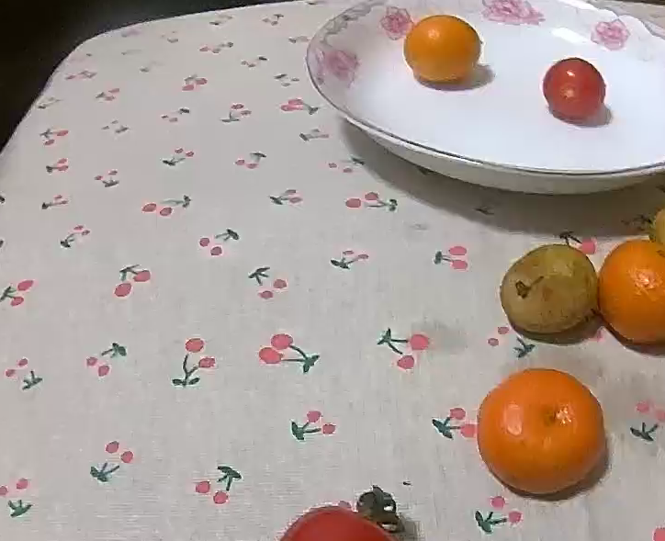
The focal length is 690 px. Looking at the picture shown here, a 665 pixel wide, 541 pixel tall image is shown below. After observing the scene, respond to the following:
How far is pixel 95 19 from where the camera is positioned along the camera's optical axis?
58.2cm

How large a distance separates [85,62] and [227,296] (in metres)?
0.245

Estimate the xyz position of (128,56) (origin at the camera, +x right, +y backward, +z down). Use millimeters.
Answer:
(-123, -393, -134)

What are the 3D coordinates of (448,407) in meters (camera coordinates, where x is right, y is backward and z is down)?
(0.034, -0.197, 0.040)

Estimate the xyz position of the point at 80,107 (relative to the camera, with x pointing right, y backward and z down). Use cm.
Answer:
(-13.6, -35.0, -9.3)

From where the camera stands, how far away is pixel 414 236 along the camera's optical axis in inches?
9.84

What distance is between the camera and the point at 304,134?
12.05 inches

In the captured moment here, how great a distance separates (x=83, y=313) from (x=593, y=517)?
0.593 feet

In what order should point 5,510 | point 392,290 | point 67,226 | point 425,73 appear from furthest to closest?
point 425,73
point 67,226
point 392,290
point 5,510

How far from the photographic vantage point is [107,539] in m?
0.171

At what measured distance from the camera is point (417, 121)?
0.296 meters

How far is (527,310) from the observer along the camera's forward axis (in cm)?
20.2

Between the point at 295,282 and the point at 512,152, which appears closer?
the point at 295,282

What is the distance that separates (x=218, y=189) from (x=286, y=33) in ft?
0.510

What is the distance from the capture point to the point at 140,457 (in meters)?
0.190

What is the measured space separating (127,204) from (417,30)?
0.152m

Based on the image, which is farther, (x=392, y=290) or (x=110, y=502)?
(x=392, y=290)

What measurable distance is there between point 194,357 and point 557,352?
0.116m

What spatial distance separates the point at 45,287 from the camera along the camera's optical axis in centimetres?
24.4

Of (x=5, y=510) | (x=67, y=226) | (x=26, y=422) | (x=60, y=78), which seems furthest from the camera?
(x=60, y=78)

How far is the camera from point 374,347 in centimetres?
21.4

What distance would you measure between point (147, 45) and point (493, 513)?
0.350 metres

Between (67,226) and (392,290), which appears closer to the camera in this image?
(392,290)
